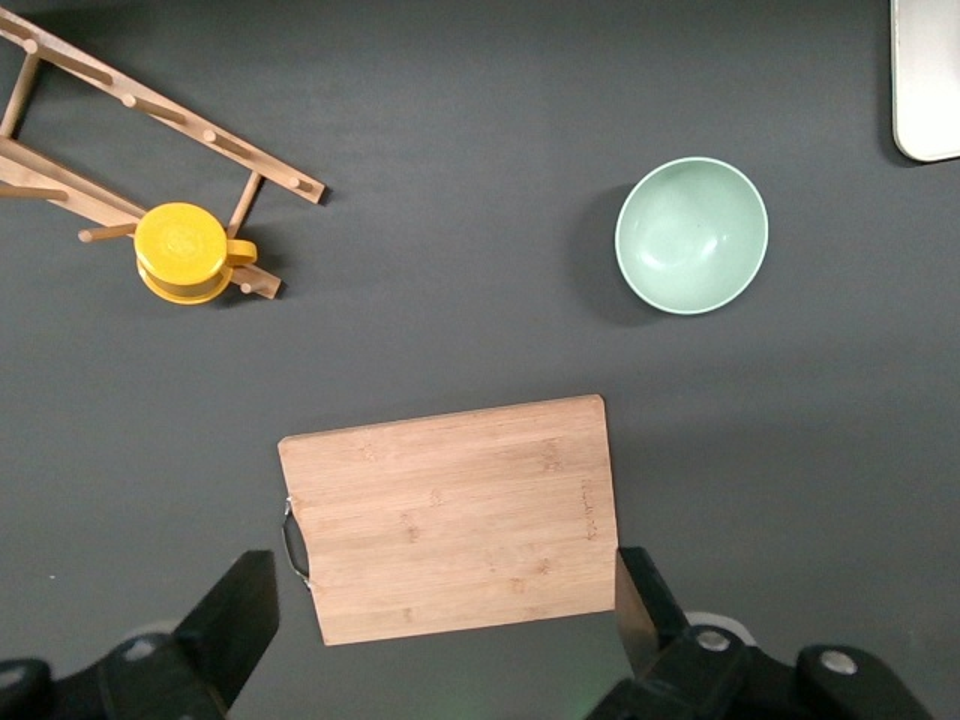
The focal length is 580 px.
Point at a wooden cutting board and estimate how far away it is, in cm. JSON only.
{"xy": [461, 521], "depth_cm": 60.7}
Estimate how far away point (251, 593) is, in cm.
13.5
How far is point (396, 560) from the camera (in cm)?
61.7
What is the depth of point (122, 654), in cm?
10.3
